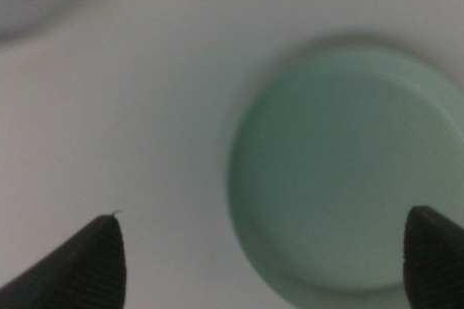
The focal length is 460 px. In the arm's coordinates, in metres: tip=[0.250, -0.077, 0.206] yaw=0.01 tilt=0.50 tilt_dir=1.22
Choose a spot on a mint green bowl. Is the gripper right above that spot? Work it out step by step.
Mint green bowl: at (362, 169)
Spot straight below the gripper: (204, 204)
Error right in the picture ≈ 0.108 m
Error up in the picture ≈ 0.020 m
Picture right, in the arm's axes = (cos(yaw), sin(yaw)) = (cos(0.01), sin(0.01)) = (1.000, 0.010)
Picture up, in the arm's axes = (-sin(yaw), cos(yaw)) = (-0.010, 1.000)
Move = error right · picture right + error up · picture up = 0.108 · (1.000, 0.010) + 0.020 · (-0.010, 1.000) = (0.108, 0.021) m
New position = tip + move = (0.250, -0.077) + (0.108, 0.021) = (0.358, -0.056) m
Distance to move = √(0.108² + 0.021²) = 0.110 m
Lined up (within 0.02 m)? 0.110 ≥ 0.02, so no
